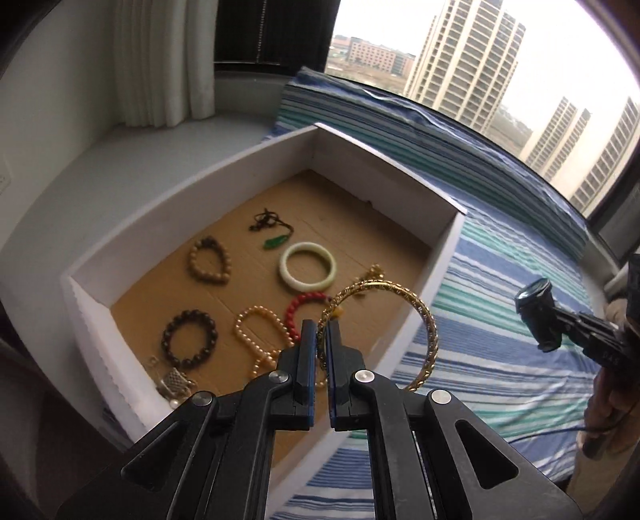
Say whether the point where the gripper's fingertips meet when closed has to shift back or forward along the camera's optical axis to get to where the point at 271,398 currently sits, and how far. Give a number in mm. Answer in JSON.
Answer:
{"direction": "back", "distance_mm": 63}

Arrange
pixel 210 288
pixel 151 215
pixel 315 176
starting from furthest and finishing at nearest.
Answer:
pixel 315 176 → pixel 210 288 → pixel 151 215

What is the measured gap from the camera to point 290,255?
0.349 metres

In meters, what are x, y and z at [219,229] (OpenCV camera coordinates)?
(-0.149, -0.055, 0.355)

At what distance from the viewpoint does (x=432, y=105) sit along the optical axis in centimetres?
59.4

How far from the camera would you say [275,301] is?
30.7 cm

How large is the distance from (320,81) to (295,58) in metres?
0.145

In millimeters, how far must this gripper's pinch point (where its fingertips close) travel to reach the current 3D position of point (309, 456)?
103

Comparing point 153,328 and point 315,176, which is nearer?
point 153,328

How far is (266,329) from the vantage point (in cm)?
28.4

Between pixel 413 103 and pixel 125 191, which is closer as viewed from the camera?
pixel 125 191

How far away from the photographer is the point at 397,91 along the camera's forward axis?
59.5 cm

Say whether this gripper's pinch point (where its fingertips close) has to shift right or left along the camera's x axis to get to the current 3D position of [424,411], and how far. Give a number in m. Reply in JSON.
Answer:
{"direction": "right", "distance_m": 0.033}

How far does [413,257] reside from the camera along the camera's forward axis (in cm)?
39.2

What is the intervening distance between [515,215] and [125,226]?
916 millimetres

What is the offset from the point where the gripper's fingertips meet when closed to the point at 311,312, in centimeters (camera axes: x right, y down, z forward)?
(-0.8, 2.5, 17.6)

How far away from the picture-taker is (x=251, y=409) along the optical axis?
5.9 cm

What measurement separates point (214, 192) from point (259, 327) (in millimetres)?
196

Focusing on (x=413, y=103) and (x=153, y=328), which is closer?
(x=153, y=328)

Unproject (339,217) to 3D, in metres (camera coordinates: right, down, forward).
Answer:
(0.036, -0.081, 0.413)

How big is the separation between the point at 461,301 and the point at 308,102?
575 millimetres

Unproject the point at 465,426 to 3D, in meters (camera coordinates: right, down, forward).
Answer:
(0.041, 0.044, 0.048)

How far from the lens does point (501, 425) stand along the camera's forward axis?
242mm

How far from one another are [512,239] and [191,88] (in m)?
0.964

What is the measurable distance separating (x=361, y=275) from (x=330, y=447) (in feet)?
0.801

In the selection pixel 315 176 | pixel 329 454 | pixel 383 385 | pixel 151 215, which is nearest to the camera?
pixel 383 385

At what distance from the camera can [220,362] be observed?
0.252 meters
